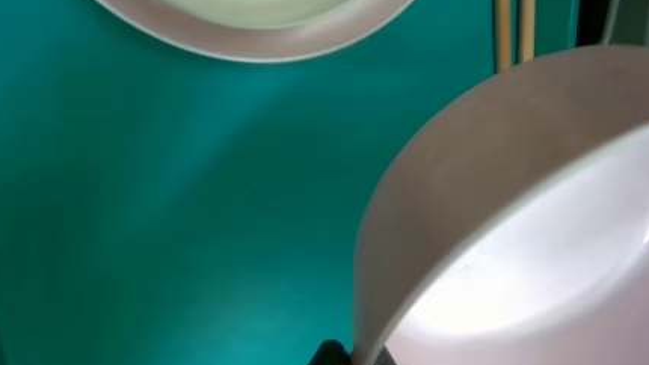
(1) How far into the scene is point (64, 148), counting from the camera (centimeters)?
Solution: It's roughly 22cm from the lens.
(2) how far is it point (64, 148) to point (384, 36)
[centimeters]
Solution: About 15cm.
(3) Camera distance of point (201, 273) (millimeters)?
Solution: Roughly 244mm from the viewpoint.
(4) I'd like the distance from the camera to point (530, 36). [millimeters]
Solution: About 247mm.
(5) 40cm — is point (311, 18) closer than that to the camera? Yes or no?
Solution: Yes
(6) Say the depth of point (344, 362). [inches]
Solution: Looks like 3in.
